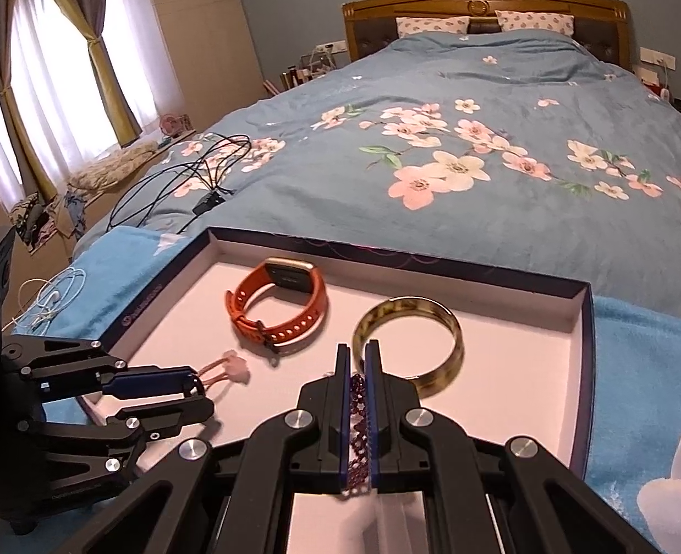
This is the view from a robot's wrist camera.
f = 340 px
Q: please estimate depth for the point at (x=179, y=107)
[mm] No need to be exact.
A: Around 2052 mm
Q: Which sits in front relative to the camera, the point at (x=347, y=320) or the point at (x=332, y=445)?
A: The point at (x=332, y=445)
Q: From where this photo was taken, how far away is the point at (x=624, y=174) (mm)? No need to be exact.
A: Around 421 mm
Q: Give the 3D distance separating the point at (x=624, y=174) and the point at (x=332, y=445). [mm] No need to be exact.
A: Around 649 mm
